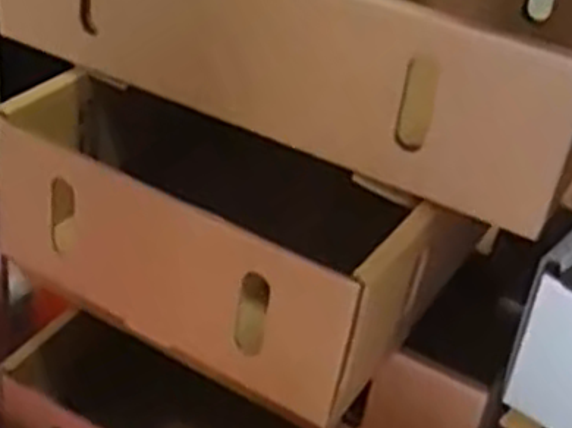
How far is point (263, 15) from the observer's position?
640mm

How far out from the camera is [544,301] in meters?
0.574

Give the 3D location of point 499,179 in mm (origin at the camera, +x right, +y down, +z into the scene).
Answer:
(121, -20, 558)

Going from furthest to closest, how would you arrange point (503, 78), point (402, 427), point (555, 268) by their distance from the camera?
point (402, 427) > point (555, 268) > point (503, 78)

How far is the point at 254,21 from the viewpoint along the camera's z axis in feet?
2.146

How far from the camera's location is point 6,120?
0.603 m

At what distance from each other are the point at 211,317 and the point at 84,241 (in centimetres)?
10.4

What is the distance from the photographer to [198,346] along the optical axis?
60.6cm

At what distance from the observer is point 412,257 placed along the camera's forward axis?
0.578 metres

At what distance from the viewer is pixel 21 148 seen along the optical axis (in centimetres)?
60.2

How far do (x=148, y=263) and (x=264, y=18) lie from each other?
18.0 centimetres

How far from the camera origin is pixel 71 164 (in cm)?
60.1

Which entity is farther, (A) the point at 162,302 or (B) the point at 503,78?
(A) the point at 162,302

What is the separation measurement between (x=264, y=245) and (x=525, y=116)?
0.158 m

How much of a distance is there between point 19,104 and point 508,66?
31.3 cm

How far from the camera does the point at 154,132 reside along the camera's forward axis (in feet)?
2.228

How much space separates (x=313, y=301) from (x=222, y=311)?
69 millimetres

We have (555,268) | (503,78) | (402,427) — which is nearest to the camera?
(503,78)

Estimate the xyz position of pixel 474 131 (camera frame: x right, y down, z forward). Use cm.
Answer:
(10.5, -4.6, 54.8)

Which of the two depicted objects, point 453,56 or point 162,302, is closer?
point 453,56

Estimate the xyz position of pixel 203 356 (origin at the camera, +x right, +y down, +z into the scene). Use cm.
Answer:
(-5.2, 8.9, 60.4)

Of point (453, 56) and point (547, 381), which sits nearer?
point (453, 56)

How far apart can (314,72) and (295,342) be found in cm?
21.0
